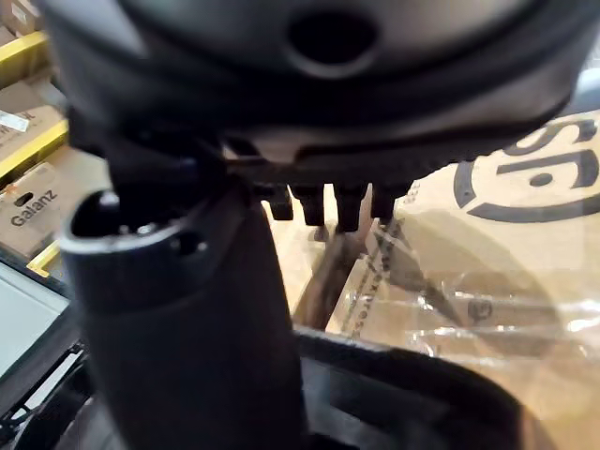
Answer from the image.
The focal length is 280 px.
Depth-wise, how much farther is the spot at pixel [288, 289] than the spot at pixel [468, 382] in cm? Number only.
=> 5
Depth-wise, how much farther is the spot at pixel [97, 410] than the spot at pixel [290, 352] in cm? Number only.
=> 10
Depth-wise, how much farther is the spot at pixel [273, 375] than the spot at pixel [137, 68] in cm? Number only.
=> 2
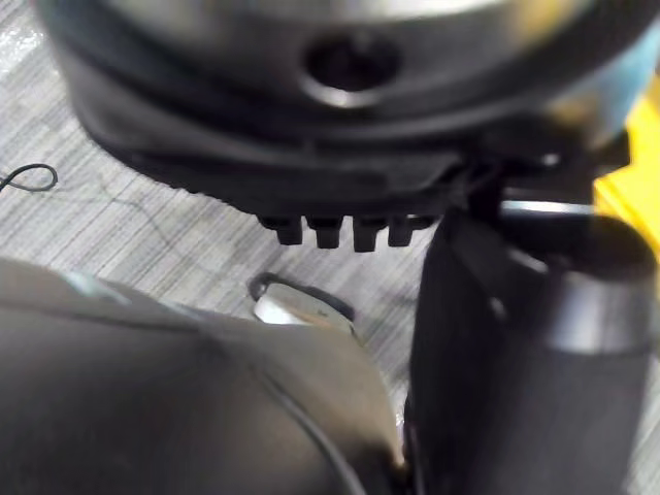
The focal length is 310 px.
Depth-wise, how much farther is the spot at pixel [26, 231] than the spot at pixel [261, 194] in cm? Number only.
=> 49
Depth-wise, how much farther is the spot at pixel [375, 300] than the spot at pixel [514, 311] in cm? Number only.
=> 58
